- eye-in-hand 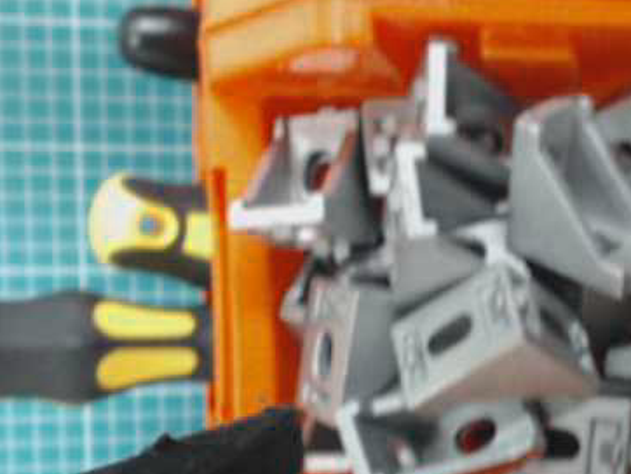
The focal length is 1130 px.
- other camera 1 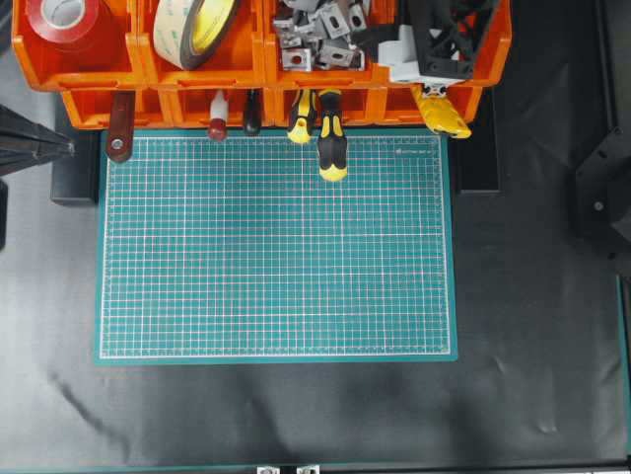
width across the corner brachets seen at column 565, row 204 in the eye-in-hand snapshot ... 2.6cm
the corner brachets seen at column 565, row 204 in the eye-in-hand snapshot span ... 3.9cm
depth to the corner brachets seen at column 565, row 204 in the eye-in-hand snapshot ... 21.7cm
